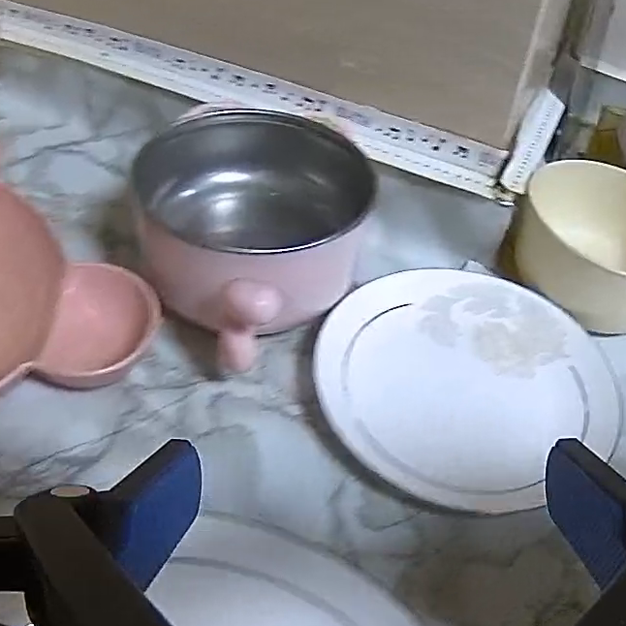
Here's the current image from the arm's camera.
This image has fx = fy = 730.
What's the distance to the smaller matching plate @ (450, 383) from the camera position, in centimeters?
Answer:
36.1 cm
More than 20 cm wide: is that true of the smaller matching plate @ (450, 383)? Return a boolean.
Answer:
False
